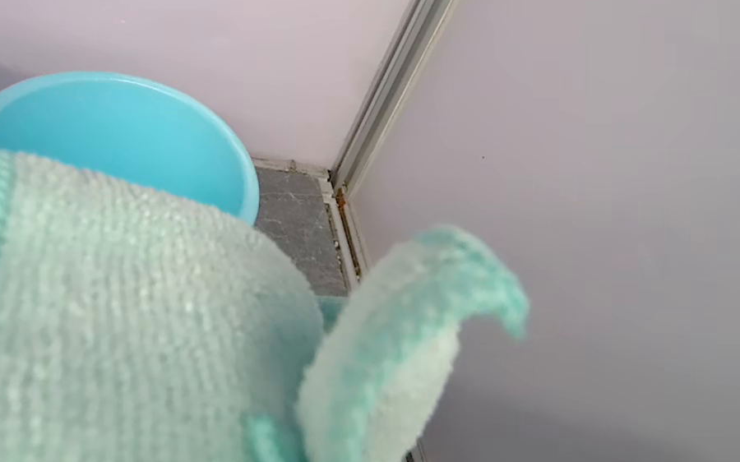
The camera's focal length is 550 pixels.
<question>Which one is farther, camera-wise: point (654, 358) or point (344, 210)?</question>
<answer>My answer is point (344, 210).</answer>
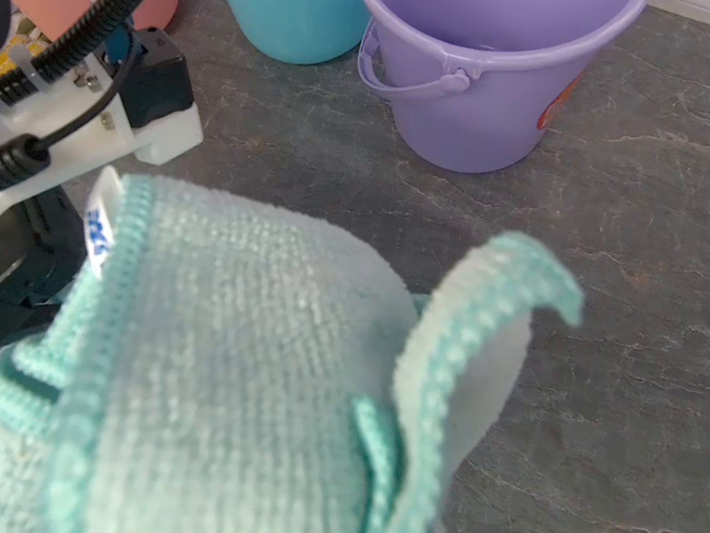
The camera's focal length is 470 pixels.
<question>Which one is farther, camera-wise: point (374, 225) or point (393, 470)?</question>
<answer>My answer is point (374, 225).</answer>
